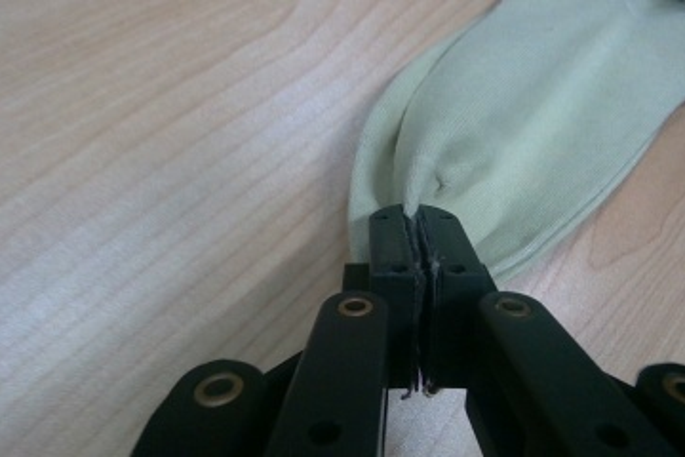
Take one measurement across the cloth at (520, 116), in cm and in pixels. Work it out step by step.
Real size ≈ 7.2 cm
Opposite edges: (447, 38), (600, 201)
Apparent size = sqrt((600 - 447)^2 + (201 - 38)^2) = 224 px
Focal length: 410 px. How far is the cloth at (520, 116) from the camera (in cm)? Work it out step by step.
Depth = focal length * real size / apparent size = 410 * 7.2 / 224 = 13.2 cm
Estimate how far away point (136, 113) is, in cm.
11.5
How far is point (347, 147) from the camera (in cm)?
12.4
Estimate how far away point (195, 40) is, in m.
0.126
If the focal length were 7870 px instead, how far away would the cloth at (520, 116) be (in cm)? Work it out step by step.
Depth = focal length * real size / apparent size = 7870 * 7.2 / 224 = 253.0 cm
